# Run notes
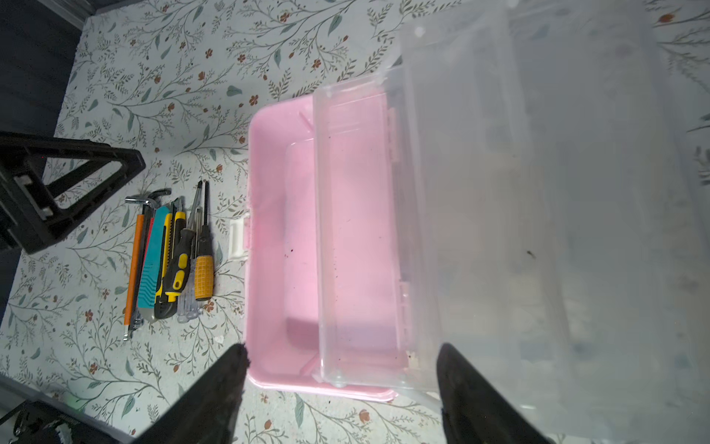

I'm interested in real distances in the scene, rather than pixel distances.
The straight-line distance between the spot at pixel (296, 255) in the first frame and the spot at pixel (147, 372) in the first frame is 27.8 cm.
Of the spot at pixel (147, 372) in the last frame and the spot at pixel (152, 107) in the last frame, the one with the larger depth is the spot at pixel (152, 107) in the last frame.
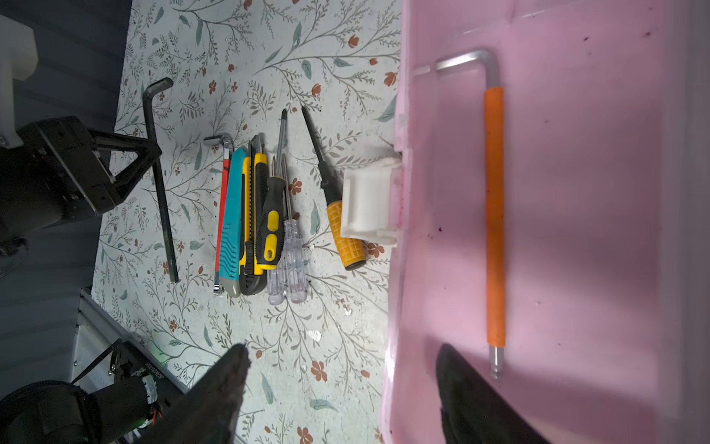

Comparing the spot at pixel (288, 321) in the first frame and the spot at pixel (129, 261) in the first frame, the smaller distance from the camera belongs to the spot at pixel (288, 321) in the first frame.
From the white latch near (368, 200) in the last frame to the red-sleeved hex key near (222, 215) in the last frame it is 20.4 cm.
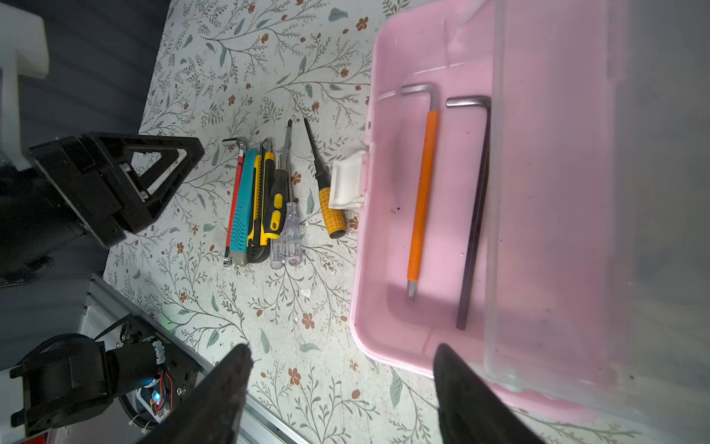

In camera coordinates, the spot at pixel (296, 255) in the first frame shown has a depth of 31.2 cm.
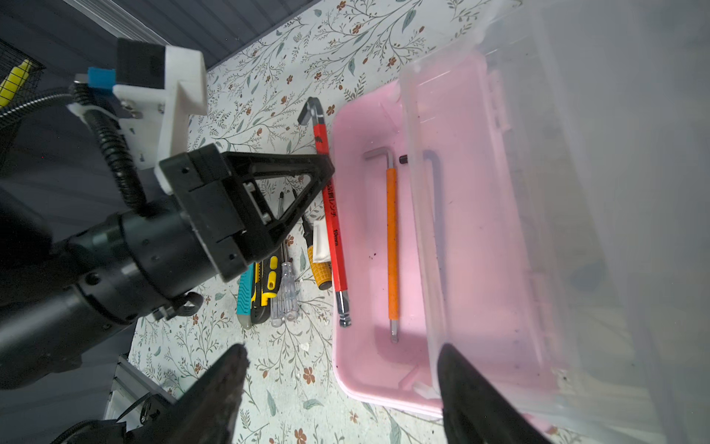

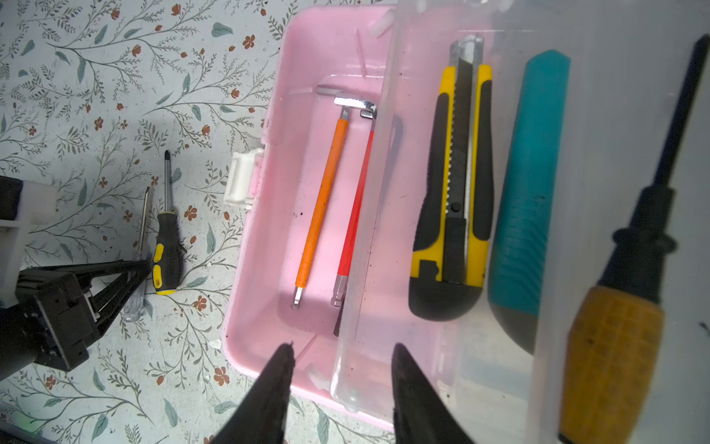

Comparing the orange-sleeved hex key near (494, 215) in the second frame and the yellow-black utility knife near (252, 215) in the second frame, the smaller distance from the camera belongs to the orange-sleeved hex key.
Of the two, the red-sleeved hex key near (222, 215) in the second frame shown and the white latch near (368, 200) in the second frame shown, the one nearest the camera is the white latch.
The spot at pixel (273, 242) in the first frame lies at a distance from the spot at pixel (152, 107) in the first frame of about 36.9 cm.
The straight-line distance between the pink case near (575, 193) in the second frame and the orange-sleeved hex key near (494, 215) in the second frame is 4.5 cm.
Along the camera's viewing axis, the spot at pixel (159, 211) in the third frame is 19.2 cm out.
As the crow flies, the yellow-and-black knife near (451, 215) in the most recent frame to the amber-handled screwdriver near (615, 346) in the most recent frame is 7.5 cm.
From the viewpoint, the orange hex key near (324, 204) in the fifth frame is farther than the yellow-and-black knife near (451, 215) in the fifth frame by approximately 10.4 cm.
